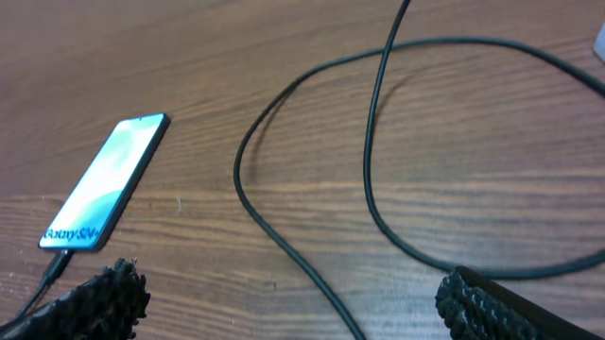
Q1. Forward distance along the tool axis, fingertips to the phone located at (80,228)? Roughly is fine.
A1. About 147 mm

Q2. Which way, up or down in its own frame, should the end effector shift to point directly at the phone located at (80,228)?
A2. Down

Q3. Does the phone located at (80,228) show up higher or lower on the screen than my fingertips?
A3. Higher

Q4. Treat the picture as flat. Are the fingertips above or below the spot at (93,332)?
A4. Above

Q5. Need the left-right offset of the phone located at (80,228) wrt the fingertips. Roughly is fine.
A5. Left: 192 mm

